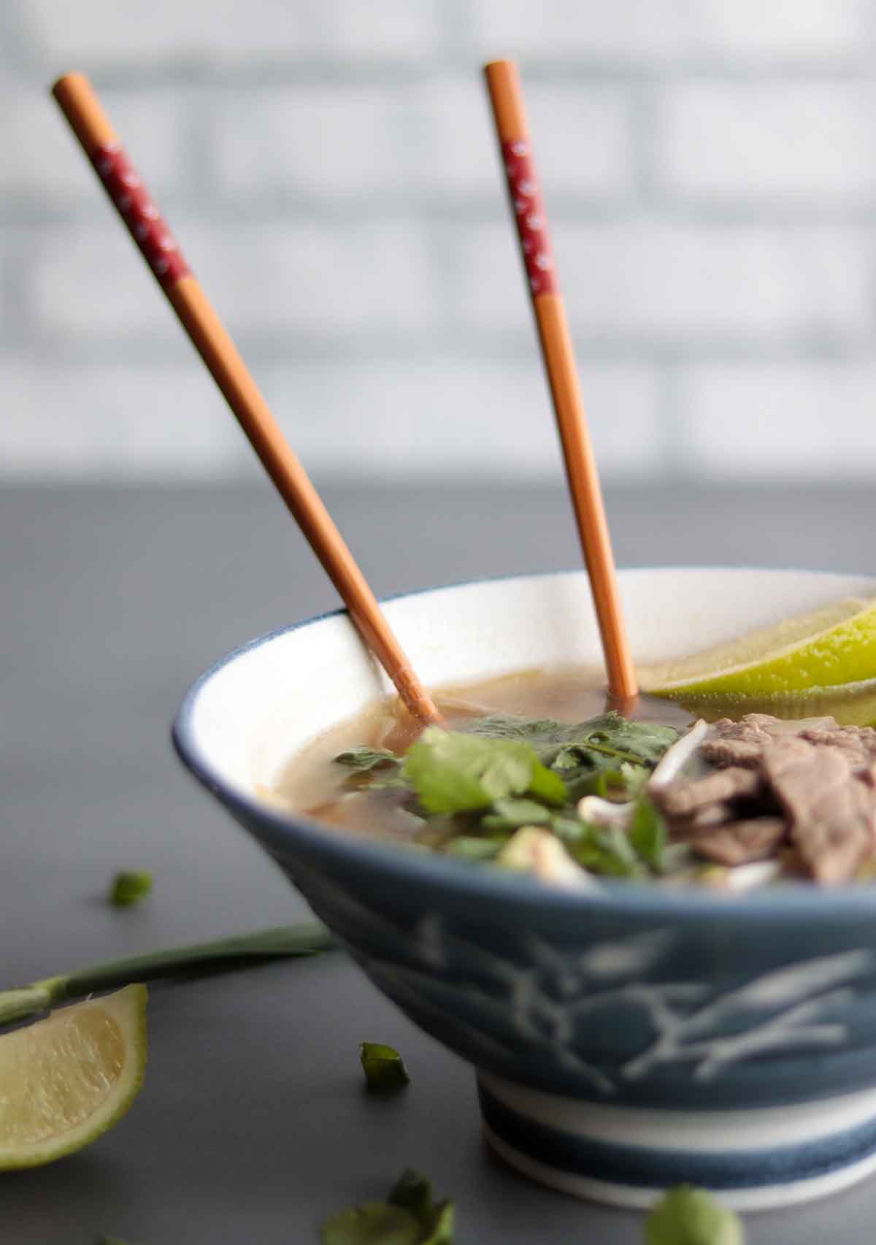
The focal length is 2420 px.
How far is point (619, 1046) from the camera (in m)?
0.414
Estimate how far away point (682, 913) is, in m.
0.382
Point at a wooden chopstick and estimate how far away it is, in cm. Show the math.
Position in the image: (236, 382)
Opposite edges: (63, 79), (431, 721)
Size in pixels = sqrt((431 - 63)^2 + (721 - 79)^2) = 740 px
Physical size ≈ 15.5 cm
Distance from the camera = focal length * physical size / size in pixels = 2420 * 15.5 / 740 = 50.7 cm
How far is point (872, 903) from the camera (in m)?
0.383
